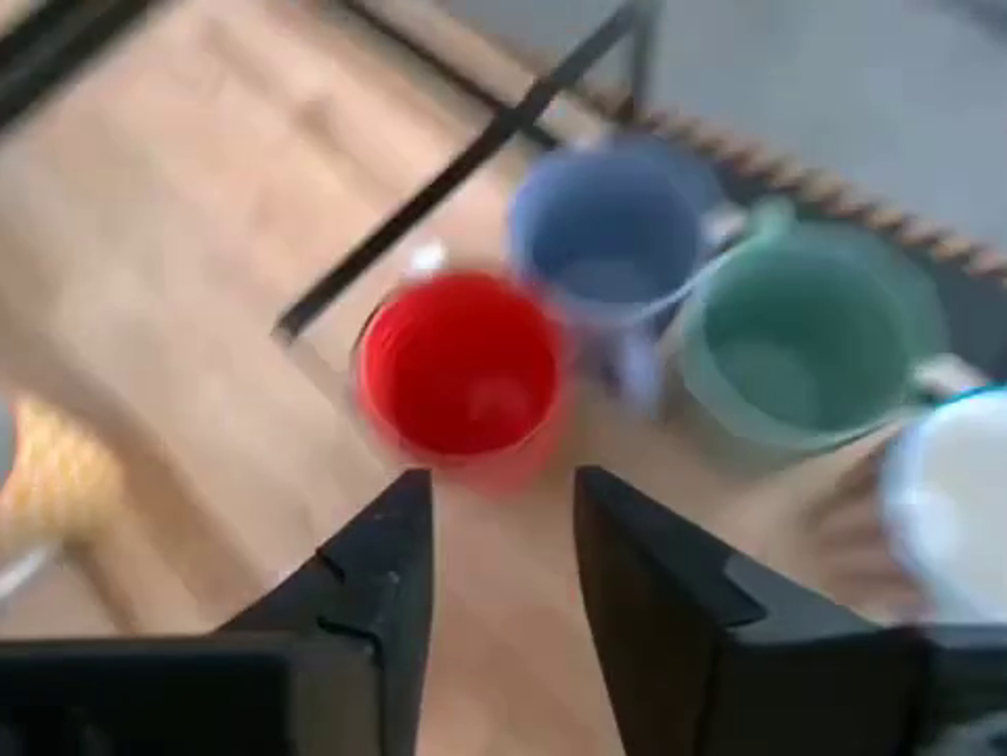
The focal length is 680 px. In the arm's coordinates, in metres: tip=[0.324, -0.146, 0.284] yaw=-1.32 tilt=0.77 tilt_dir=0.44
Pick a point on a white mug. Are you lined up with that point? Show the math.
White mug: pixel (1001, 505)
Going straight down, the gripper lands at: (558, 613)
Error right in the picture ≈ 0.152 m
Error up in the picture ≈ 0.024 m
Picture right, in the arm's axes = (cos(yaw), sin(yaw)) = (cos(-1.32), sin(-1.32)) = (0.248, -0.969)
Picture up, in the arm's axes = (-sin(yaw), cos(yaw)) = (0.969, 0.248)
Move = error right · picture right + error up · picture up = 0.152 · (0.248, -0.969) + 0.024 · (0.969, 0.248) = (0.061, -0.141) m
Goal = tip + move = (0.324, -0.146) + (0.061, -0.141) = (0.385, -0.287) m
Length of the move = √(0.061² + (-0.141)²) = 0.154 m
Lined up (within 0.02 m)? 0.154 ≥ 0.02, so no
